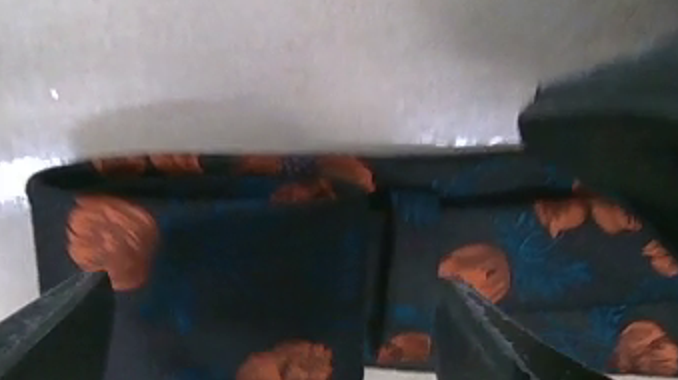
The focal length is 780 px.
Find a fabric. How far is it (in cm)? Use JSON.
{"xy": [271, 275], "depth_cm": 17.6}
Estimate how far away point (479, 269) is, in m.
0.213
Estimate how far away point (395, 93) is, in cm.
21.4
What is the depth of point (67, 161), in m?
0.216
